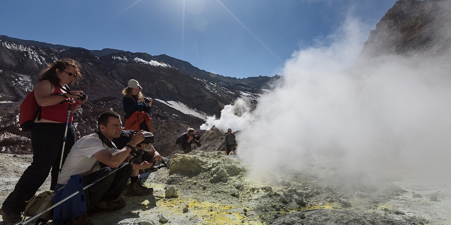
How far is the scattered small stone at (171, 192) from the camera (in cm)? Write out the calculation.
Edge pixels: (164, 192), (177, 192)
Real size ≈ 16.8 cm
Size in the image = 177 - 164 = 13 px
Focal length ≈ 210 px
Depth = focal length · real size / size in the image = 210 · 16.8 / 13 = 271.4 cm
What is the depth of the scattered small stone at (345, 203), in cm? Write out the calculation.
Edge pixels: (338, 199), (351, 206)
Real size ≈ 16.2 cm
Size in the image = √((351 - 338)² + (206 - 199)²) = 15 px
Depth = focal length · real size / size in the image = 210 · 16.2 / 15 = 226.8 cm
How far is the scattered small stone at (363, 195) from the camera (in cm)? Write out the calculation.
Edge pixels: (355, 193), (370, 196)
Real size ≈ 18.0 cm
Size in the image = √((370 - 355)² + (196 - 193)²) = 15 px
Depth = focal length · real size / size in the image = 210 · 18.0 / 15 = 252.0 cm
